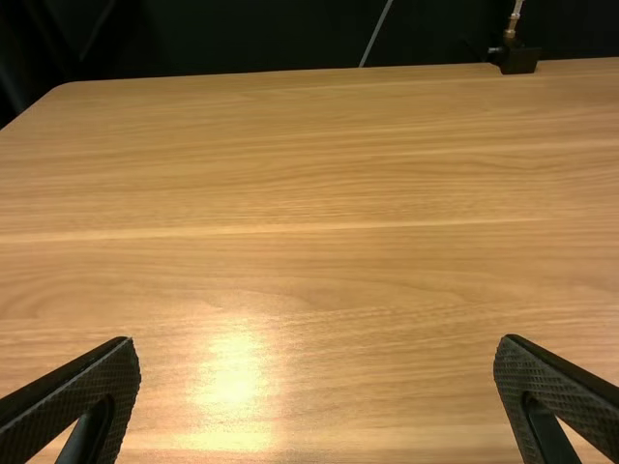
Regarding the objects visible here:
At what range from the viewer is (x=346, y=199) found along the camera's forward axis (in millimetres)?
338

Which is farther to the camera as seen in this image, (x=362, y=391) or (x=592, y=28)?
(x=592, y=28)

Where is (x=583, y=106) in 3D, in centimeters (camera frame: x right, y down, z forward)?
(32.3, -14.7, 44.6)

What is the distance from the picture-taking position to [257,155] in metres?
0.398

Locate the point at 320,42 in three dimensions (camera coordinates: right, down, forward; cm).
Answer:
(1.2, -29.7, 59.3)

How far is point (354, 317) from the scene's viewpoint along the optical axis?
0.810 feet

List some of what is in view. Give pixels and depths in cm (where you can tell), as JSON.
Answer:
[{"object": "thin grey cable", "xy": [384, 14]}, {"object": "light brown wooden table", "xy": [309, 272], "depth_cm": 27.7}, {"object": "small black block", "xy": [519, 60], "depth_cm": 51.5}]

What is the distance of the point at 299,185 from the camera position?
1.167 ft

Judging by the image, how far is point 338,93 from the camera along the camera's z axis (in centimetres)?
50.1

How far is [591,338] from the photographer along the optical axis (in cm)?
22.8

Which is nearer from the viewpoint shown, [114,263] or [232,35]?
[114,263]

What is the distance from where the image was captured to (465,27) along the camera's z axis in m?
0.577

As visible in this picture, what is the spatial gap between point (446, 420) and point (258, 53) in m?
0.581

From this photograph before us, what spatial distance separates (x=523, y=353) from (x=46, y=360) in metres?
0.269

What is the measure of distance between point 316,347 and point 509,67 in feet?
1.628

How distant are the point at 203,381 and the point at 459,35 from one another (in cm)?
61.0

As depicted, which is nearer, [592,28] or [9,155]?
[9,155]

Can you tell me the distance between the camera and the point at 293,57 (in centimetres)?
60.7
